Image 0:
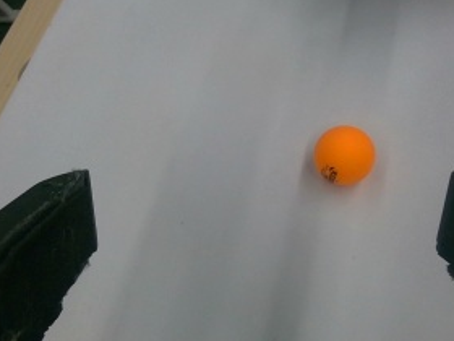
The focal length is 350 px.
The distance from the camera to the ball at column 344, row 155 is 22.4 centimeters.
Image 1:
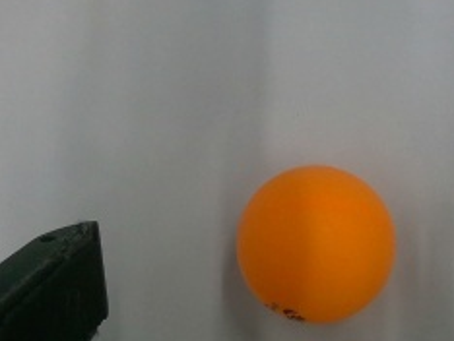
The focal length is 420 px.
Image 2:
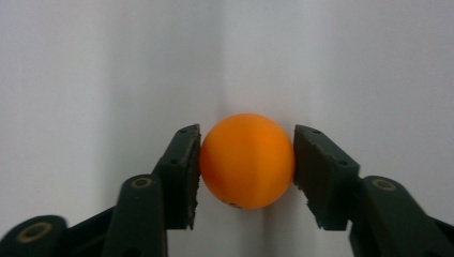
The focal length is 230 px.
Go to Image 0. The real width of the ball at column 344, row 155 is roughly 3.9 centimeters.
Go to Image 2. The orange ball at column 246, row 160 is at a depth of 7.8 centimeters.
